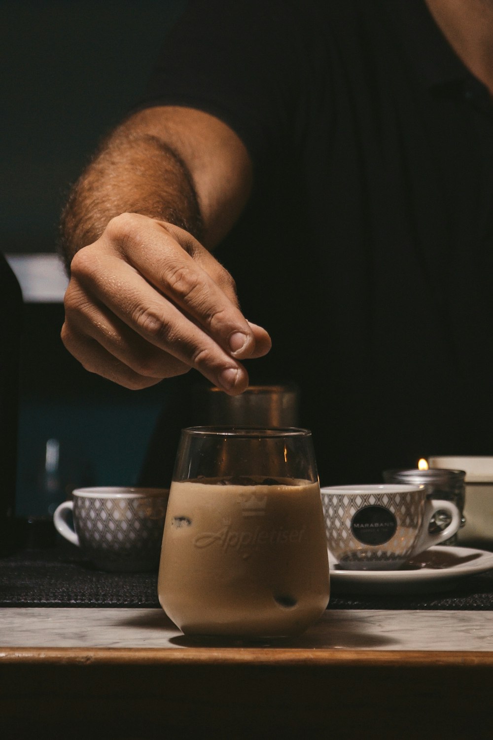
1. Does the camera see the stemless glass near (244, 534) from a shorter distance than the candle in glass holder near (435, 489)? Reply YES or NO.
YES.
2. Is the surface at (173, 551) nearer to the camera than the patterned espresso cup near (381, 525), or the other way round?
The surface at (173, 551).
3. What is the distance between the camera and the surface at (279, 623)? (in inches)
About 23.0 in.
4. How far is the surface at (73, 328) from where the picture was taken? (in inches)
About 28.4 in.
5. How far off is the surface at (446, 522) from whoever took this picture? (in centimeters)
About 81.7 cm.
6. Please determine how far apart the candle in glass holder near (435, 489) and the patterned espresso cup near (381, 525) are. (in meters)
About 0.115 m.
